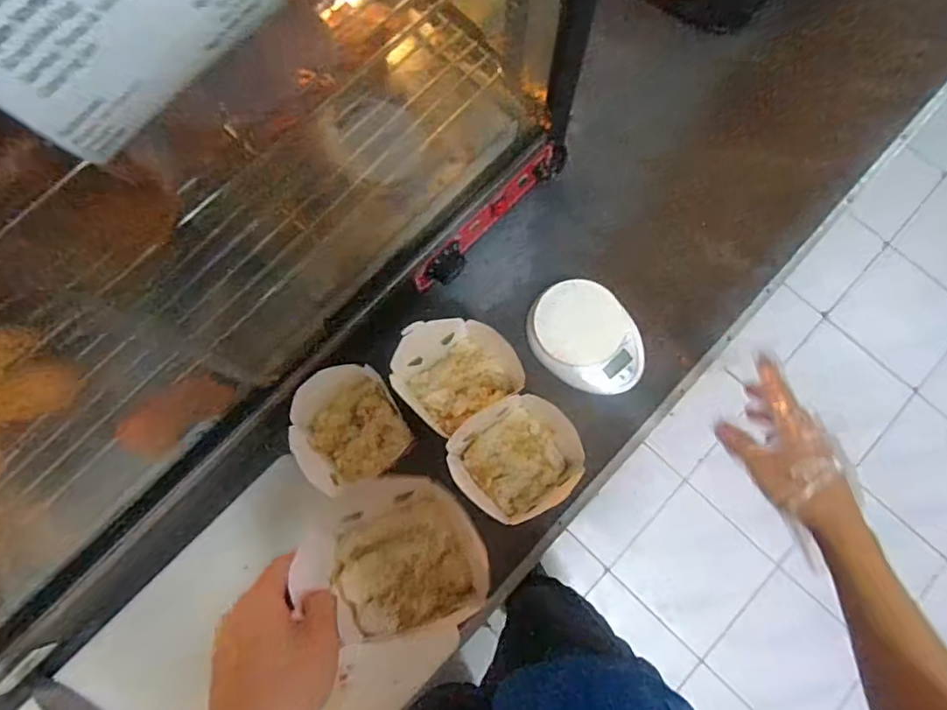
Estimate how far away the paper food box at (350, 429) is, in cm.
63.9
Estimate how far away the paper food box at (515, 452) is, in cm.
62.9
